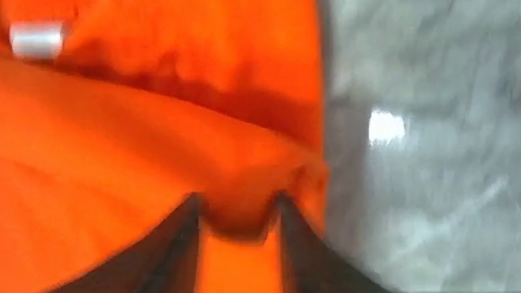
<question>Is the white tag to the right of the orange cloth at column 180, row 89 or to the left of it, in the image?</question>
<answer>left</answer>
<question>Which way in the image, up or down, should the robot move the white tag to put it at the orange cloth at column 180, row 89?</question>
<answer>down</answer>
